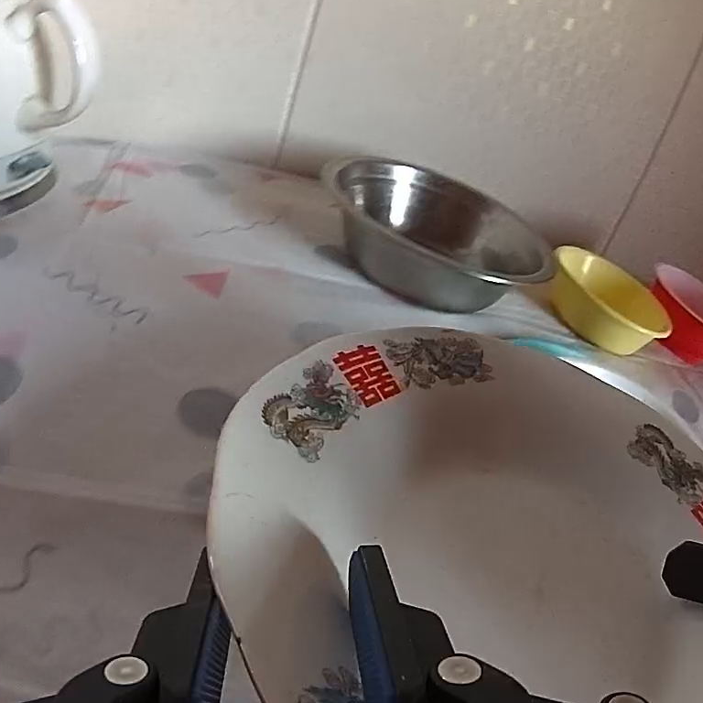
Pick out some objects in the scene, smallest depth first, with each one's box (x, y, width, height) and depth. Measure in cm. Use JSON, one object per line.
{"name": "yellow bowl", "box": [551, 246, 121, 109], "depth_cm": 35.9}
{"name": "stainless steel bowl", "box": [322, 158, 234, 154], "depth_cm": 42.7}

